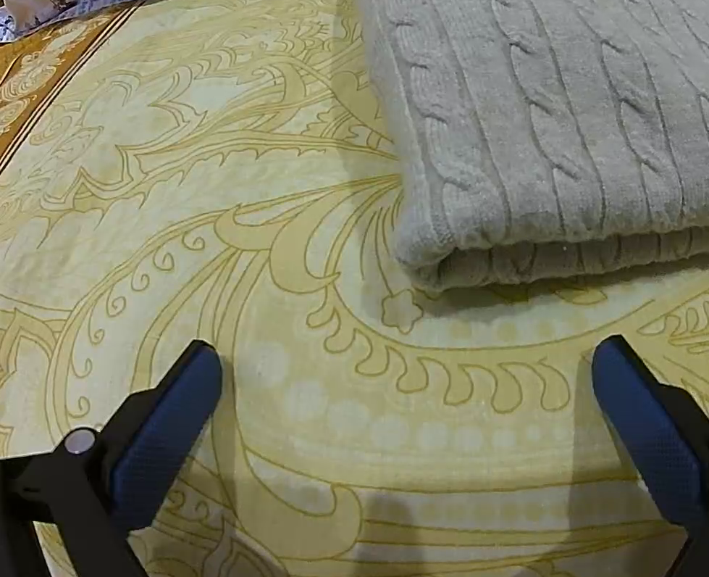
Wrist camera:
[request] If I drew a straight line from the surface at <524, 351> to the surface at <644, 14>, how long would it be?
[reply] 125 millimeters
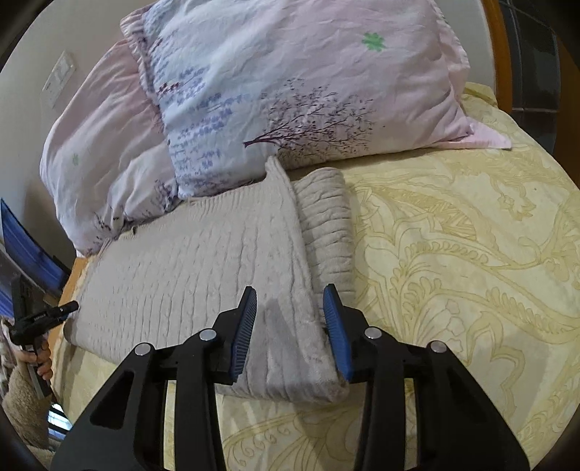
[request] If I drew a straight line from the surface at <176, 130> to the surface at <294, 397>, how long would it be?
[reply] 316 millimeters
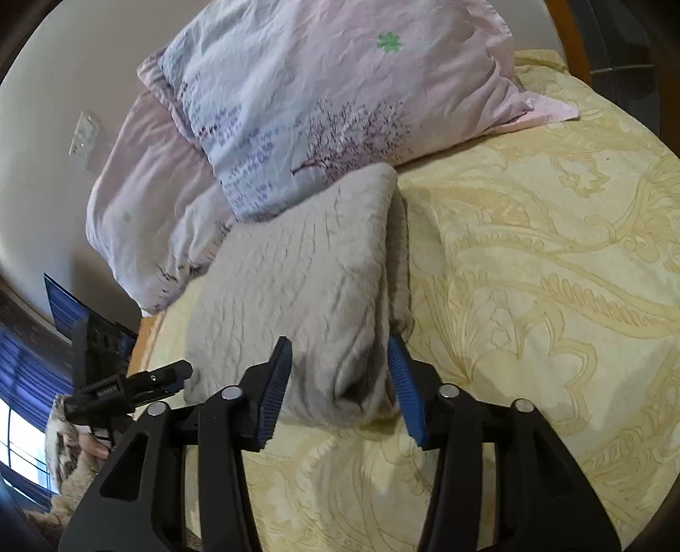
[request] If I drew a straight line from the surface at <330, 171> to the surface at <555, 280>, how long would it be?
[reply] 236 millimeters
